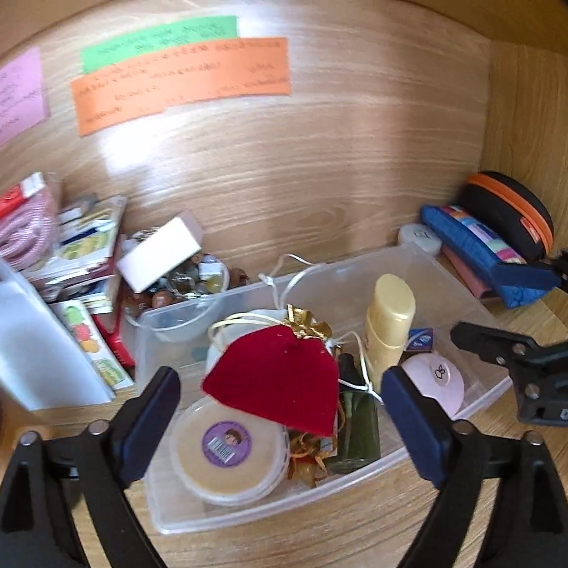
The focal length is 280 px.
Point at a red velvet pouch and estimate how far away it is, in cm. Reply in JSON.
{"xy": [277, 382], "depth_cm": 15.3}
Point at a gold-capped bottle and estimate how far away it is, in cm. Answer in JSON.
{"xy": [389, 319], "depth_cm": 14.7}
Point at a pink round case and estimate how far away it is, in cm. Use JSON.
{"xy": [434, 378], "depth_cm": 17.4}
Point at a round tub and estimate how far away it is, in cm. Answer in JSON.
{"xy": [232, 450], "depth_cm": 13.2}
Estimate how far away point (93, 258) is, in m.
0.161
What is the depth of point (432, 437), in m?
0.065
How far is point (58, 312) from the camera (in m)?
0.164
